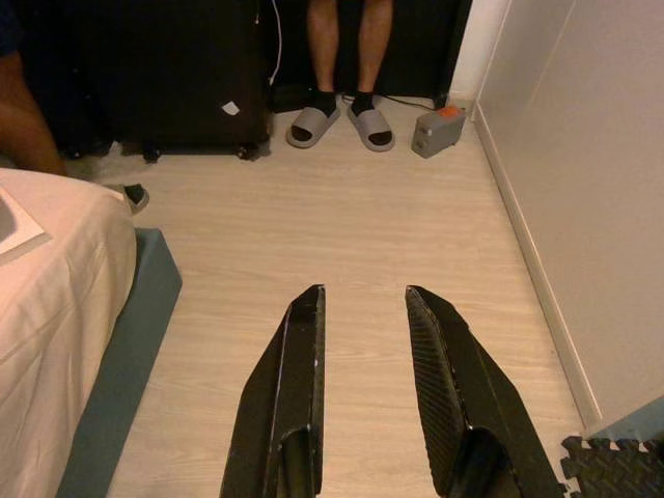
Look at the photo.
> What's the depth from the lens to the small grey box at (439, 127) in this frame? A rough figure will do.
~135 centimetres
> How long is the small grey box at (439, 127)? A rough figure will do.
~19 centimetres
